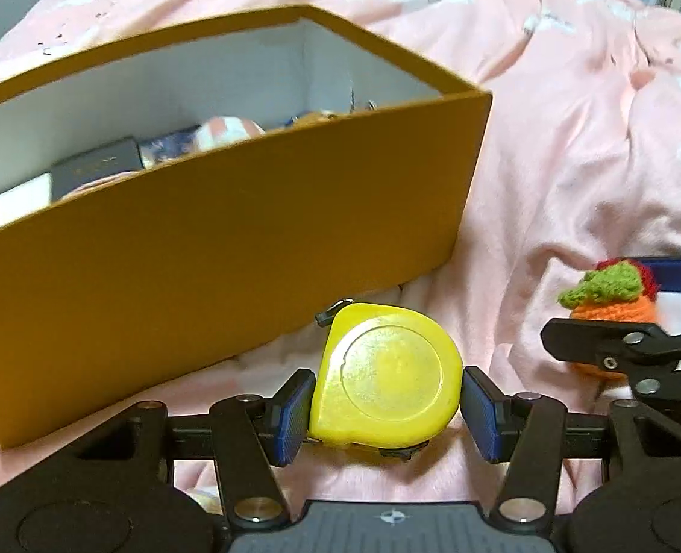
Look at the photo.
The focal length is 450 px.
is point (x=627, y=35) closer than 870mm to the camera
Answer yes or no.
Yes
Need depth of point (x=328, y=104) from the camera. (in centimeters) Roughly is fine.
About 37cm
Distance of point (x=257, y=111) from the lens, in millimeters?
About 390mm
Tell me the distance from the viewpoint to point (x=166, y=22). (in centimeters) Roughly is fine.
About 47cm
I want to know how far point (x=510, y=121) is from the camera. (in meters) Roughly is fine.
About 0.27m
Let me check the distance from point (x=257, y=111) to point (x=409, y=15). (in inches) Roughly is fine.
About 12in
